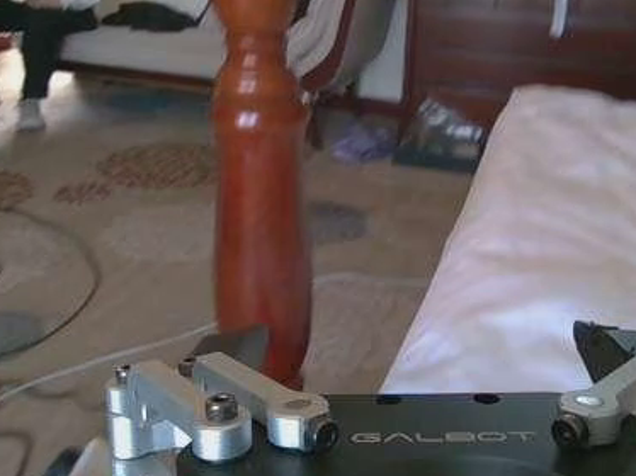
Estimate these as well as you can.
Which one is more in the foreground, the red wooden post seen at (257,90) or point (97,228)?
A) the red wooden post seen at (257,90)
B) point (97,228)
A
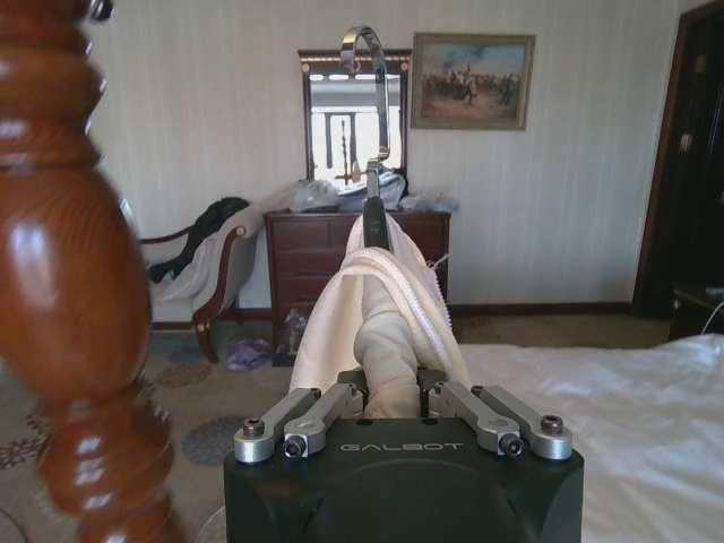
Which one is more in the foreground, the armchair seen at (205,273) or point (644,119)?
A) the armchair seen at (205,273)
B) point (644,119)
A
